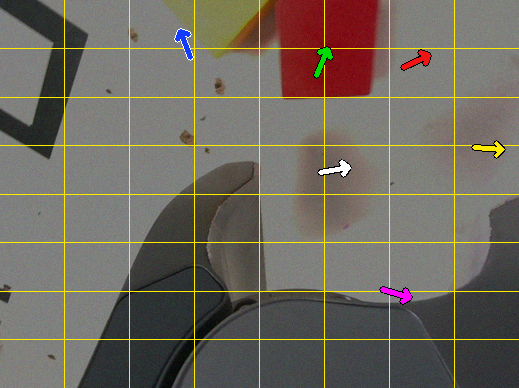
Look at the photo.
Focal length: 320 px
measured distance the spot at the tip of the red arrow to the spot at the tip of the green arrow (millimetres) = 69
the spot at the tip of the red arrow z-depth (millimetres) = 162
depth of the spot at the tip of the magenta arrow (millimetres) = 238
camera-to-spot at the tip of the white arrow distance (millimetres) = 197
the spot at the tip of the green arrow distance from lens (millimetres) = 130
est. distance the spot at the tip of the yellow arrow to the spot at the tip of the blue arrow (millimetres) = 194
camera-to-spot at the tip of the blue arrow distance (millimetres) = 174
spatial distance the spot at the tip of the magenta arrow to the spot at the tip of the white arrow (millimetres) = 119
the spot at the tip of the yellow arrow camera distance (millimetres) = 179
